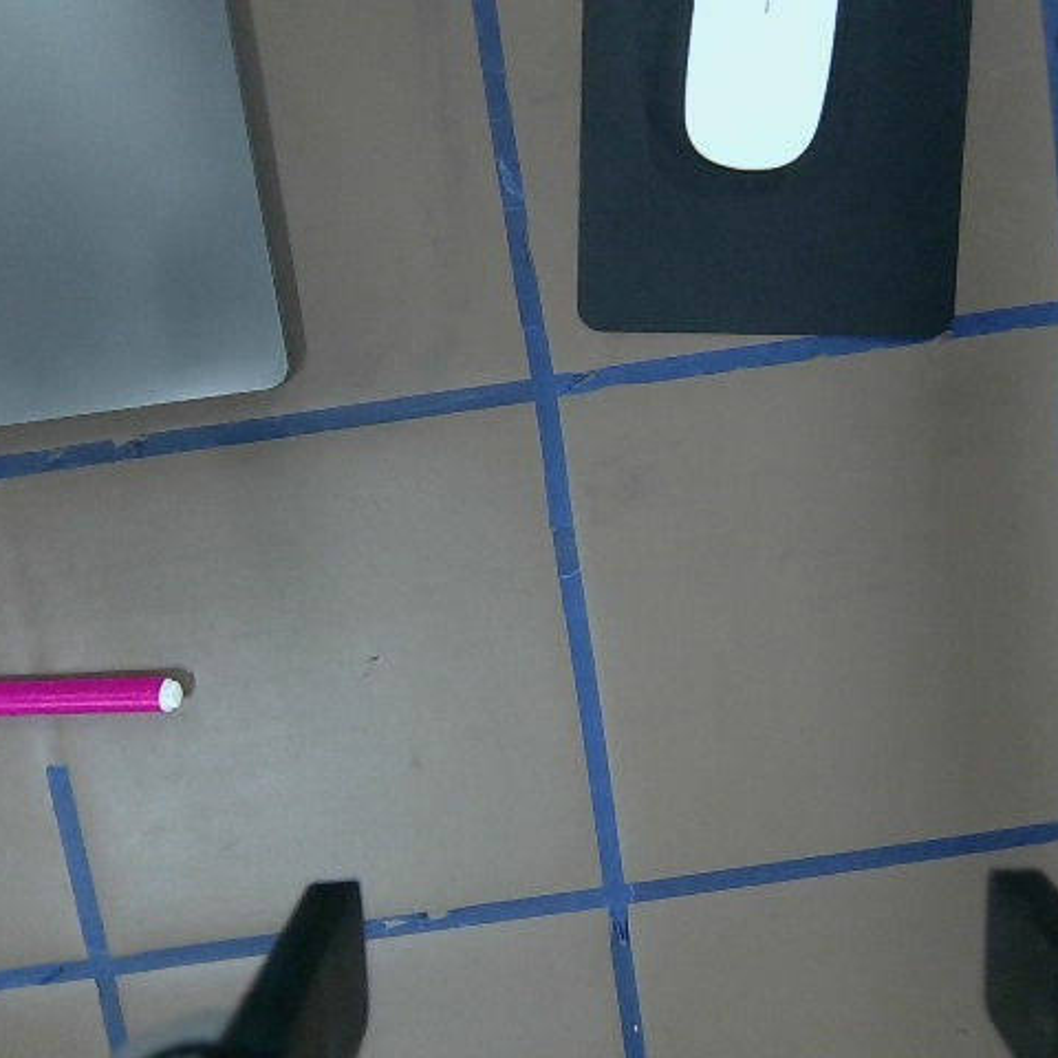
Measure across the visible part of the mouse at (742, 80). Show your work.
Physical size ~ 5.8 cm
Endpoints: (687, 76), (825, 88)
Apparent size = sqrt((825 - 687)**2 + (88 - 76)**2) = 139 px
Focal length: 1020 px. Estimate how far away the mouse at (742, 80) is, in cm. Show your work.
Distance from the camera = focal length * physical size / apparent size = 1020 * 5.8 / 139 = 42.6 cm
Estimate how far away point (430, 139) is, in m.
0.435
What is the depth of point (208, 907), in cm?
48.0
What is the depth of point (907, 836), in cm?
48.3
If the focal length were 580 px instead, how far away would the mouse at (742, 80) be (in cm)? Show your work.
Distance from the camera = focal length * physical size / apparent size = 580 * 5.8 / 139 = 24.2 cm
